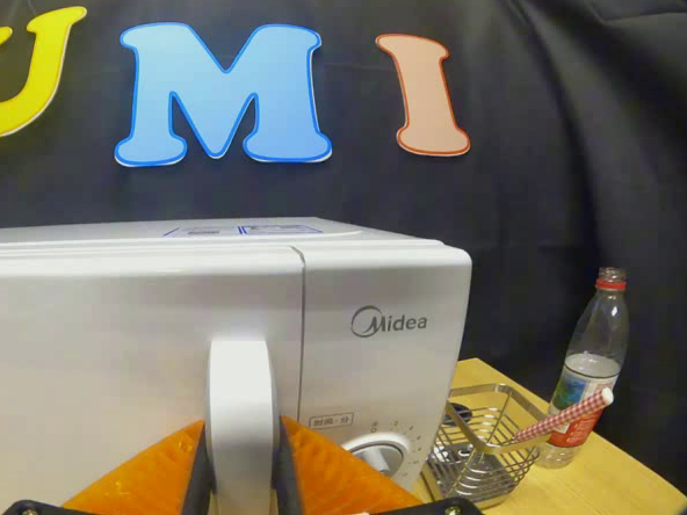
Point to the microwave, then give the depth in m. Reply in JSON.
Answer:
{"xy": [92, 362], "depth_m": 0.109}

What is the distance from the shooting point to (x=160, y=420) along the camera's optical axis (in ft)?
0.388

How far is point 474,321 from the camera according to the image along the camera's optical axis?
0.687 meters

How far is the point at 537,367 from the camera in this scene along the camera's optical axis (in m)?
0.735

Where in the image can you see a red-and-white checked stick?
[568,414]

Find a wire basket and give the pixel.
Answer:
(481, 455)

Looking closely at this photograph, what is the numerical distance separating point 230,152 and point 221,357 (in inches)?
19.92

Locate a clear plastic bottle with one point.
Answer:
(593, 362)

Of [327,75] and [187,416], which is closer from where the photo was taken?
[187,416]

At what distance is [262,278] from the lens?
125 millimetres

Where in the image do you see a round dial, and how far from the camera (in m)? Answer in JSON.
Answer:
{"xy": [380, 451], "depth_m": 0.143}

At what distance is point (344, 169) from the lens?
0.607 meters

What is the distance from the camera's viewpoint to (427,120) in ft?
2.138

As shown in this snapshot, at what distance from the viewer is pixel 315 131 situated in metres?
0.586

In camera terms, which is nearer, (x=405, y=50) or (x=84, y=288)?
(x=84, y=288)

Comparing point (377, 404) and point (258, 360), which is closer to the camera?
point (258, 360)

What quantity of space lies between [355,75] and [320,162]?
205 mm

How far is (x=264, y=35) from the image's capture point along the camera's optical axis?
54.9cm

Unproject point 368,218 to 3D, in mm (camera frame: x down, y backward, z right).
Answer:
(-72, -622, 43)

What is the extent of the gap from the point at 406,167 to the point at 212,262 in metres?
0.571

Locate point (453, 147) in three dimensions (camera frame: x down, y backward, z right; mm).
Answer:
(-230, -669, 215)

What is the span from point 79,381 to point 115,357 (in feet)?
0.067
